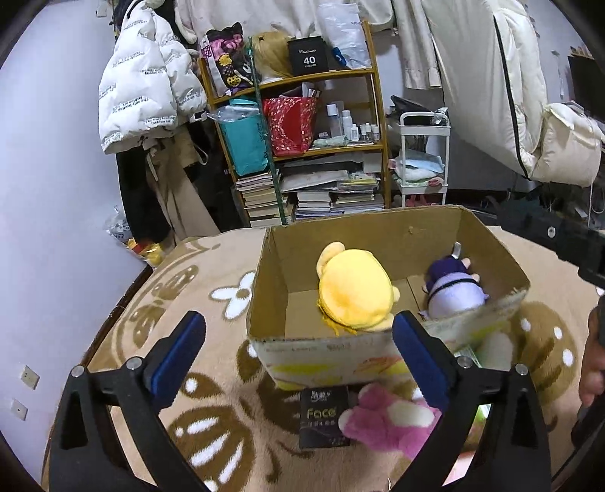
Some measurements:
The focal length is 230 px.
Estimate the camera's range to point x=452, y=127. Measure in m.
0.82
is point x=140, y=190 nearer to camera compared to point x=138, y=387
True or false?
False
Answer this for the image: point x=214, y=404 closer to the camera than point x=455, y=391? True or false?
False
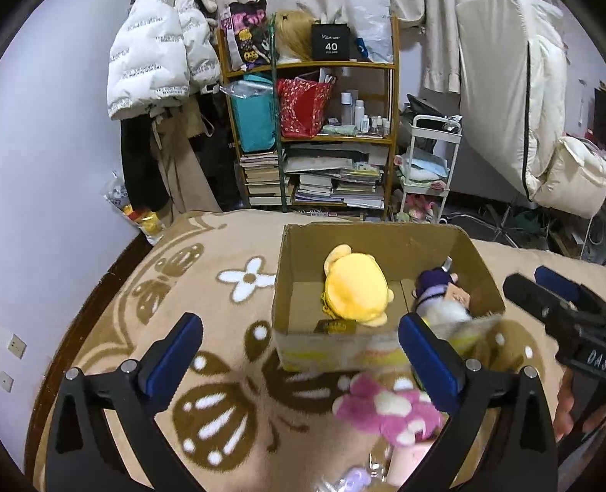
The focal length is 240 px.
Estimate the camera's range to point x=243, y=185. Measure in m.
1.09
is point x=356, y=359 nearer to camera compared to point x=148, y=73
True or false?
True
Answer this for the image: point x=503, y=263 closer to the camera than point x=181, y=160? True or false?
True
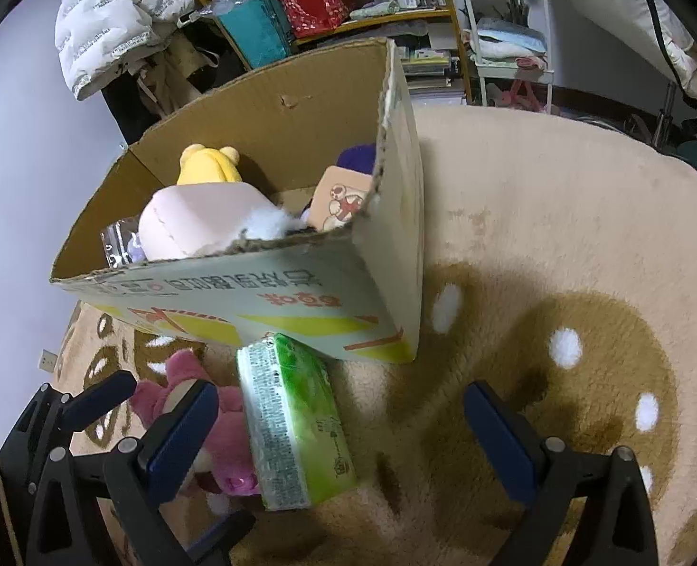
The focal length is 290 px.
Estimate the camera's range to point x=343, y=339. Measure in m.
0.12
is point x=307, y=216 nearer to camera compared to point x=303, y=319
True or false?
False
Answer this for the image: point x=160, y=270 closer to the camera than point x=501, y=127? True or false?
True
